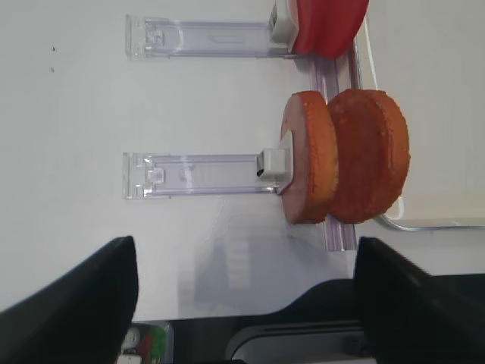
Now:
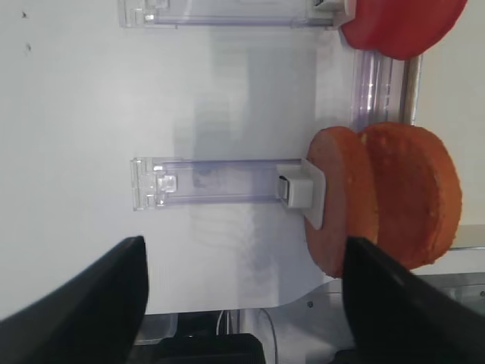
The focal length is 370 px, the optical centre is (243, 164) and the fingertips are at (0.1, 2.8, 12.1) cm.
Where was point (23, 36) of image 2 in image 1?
[50, 62]
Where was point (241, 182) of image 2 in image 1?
[223, 176]
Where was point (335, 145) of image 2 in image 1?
[299, 101]
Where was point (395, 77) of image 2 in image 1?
[342, 85]
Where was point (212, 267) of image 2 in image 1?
[199, 264]
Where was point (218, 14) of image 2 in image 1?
[201, 48]
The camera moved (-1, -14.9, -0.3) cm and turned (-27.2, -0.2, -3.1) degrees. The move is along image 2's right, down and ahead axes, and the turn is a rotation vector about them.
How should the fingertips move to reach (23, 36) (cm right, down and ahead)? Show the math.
Same point in image 1: (50, 62)
Lens distortion: small
Without the rotation = (50, 62) rotated by (27.2, 0.2, 3.1) degrees = (4, -192)
Disparity in y = -192 − 36 = -228 px
Pixels from centre = -192 − 164 = -356 px
Depth = (focal length × move down − pixels from centre × move ahead) ÷ disparity = (370 × (-14.9) − (-356) × (-0.3)) ÷ (-228) = (-5513 − 106.8) ÷ (-228) = -5619.8 ÷ (-228) = 24.6 cm
Right of the camera ≈ -14.4 cm
Down from the camera ≈ -8.4 cm
From the fingertips = (right, down, depth) − fingertips = (-14.4, -8.4, 24.6) − (0.1, 2.8, 12.1) = (-14.5, -11.2, 12.5) cm
Between the fingers? no
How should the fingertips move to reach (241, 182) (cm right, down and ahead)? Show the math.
Same point in image 1: (223, 176)
Lens distortion: small
Without the rotation = (223, 176) rotated by (27.2, 0.2, 3.1) degrees = (227, -12)
Disparity in y = -12 − 182 = -194 px
Pixels from centre = -12 − 164 = -176 px
Depth = (focal length × move down − pixels from centre × move ahead) ÷ disparity = (370 × (-14.9) − (-176) × (-0.3)) ÷ (-194) = (-5513 − 52.8) ÷ (-194) = -5565.8 ÷ (-194) = 28.7 cm
Right of the camera = (x − centre x) × depth ÷ focal length = (241 − 243) × 28.7 ÷ 370 = -0.2 cm
Down from the camera = (y − centre y) × depth ÷ focal length = (182 − 164) × 28.7 ÷ 370 = 1.4 cm
From the fingertips = (right, down, depth) − fingertips = (-0.2, 1.4, 28.7) − (0.1, 2.8, 12.1) = (-0.3, -1.4, 16.6) cm
Between the fingers? no
